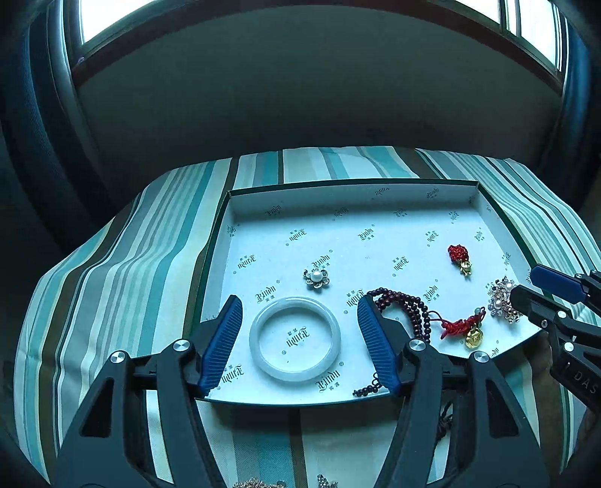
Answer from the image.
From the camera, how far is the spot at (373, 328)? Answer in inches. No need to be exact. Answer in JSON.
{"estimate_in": 4}

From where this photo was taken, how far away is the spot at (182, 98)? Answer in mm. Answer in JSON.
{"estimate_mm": 472}

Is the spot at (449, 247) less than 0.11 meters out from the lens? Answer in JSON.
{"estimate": false}

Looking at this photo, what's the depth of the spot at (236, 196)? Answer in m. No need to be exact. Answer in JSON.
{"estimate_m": 0.25}

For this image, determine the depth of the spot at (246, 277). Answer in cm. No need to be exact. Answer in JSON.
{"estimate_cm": 21}

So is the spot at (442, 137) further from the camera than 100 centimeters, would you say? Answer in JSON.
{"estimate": false}

